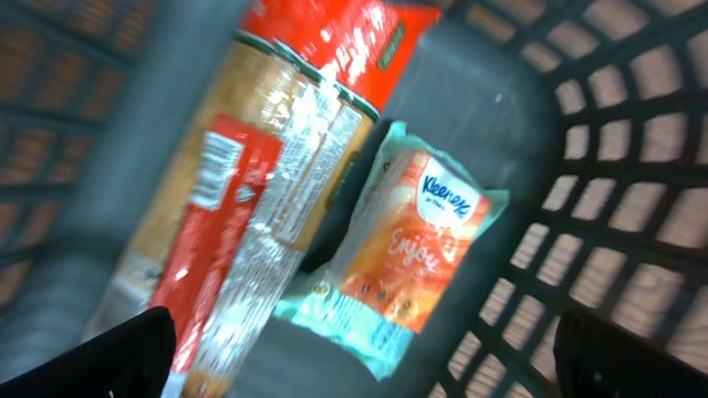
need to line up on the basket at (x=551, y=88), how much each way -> 4.4 inches to the right; 1.6 inches up
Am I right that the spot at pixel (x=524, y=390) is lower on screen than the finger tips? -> yes
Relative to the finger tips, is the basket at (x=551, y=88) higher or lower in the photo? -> higher
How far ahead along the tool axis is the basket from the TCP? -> about 5.5 inches
